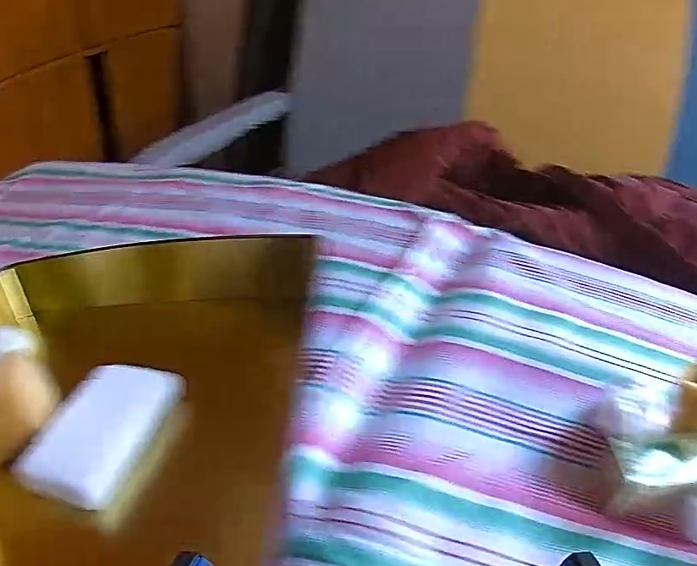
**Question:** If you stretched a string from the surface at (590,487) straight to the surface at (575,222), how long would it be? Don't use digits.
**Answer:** thirty-six centimetres

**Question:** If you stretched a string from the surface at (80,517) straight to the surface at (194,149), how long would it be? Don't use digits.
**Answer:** seventy-two centimetres

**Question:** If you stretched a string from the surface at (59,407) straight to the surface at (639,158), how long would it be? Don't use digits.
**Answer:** ninety-three centimetres

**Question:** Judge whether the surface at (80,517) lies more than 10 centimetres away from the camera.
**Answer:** yes

